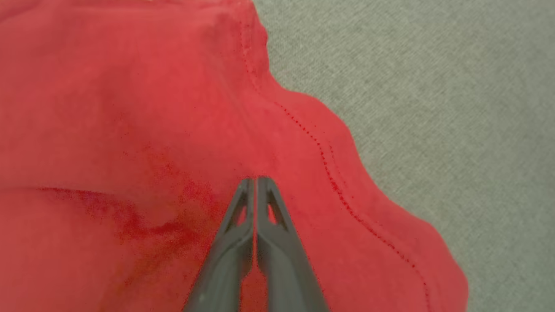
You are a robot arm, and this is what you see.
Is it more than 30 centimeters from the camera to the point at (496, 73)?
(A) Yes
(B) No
(B)
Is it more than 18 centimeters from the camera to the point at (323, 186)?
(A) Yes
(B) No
(B)
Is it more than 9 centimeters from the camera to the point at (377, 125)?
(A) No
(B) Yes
(B)
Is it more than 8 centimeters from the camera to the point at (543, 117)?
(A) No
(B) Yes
(B)
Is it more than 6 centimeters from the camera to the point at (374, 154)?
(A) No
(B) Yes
(B)
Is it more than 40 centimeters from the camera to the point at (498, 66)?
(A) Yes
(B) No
(B)
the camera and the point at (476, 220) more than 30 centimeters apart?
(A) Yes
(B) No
(B)
